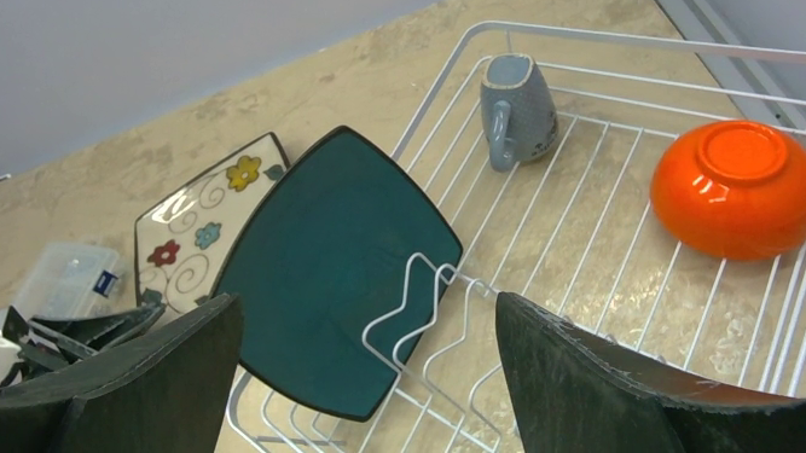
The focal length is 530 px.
[request] Suppose a hand presses on the camera-view left side of the grey-blue mug and shoves it sideways; will the grey-blue mug go toward the gripper or away from the gripper?
[reply] Away from the gripper
[request] Would an arrow drawn from the gripper pointing toward the grey-blue mug aim to the left or right?
[reply] Right
